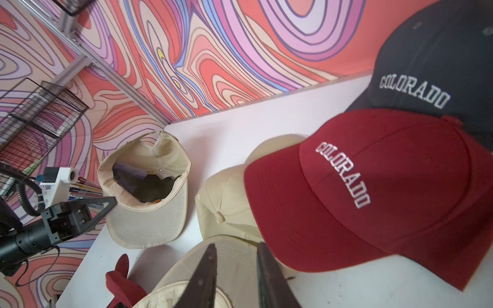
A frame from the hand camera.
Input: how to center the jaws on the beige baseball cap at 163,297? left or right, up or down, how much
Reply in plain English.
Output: That's 4.3 inches left and 7.7 inches down.
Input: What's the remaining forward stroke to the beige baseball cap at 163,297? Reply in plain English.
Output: Something like 2.8 inches.
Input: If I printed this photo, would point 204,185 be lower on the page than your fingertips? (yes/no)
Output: No.
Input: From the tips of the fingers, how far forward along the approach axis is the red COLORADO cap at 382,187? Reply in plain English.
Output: 3.0 inches more.
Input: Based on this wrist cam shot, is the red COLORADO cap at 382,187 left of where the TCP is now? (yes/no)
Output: No.
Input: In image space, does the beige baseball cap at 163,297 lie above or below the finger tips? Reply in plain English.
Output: In the frame, the beige baseball cap at 163,297 is below the finger tips.
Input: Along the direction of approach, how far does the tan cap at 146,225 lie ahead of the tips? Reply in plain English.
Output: That'd be 8.6 inches.
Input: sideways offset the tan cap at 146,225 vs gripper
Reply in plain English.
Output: 8.3 inches left.
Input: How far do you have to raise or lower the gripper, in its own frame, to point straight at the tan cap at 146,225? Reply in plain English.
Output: Shift 8.8 inches down.
